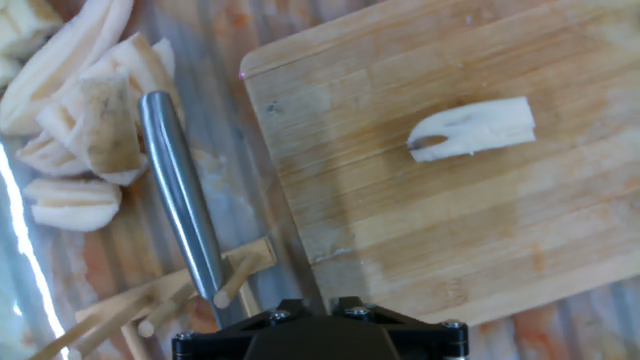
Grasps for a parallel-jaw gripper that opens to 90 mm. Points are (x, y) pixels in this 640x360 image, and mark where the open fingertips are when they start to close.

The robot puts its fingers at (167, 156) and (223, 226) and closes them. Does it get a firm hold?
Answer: No

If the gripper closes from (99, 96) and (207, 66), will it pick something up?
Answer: No

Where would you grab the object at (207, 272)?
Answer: [[147, 222], [252, 184]]

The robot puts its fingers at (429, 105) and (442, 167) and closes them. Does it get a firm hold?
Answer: Yes

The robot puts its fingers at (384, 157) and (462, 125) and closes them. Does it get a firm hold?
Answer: No

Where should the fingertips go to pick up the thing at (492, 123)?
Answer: [[454, 92], [469, 169]]

